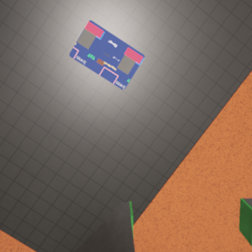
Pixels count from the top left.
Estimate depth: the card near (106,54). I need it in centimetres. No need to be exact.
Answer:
41
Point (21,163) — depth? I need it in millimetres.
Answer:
422
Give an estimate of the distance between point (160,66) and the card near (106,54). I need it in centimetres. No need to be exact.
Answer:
7
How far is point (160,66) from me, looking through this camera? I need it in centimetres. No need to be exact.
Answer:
42
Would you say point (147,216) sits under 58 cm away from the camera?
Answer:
no
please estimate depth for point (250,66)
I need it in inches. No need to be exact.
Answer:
17
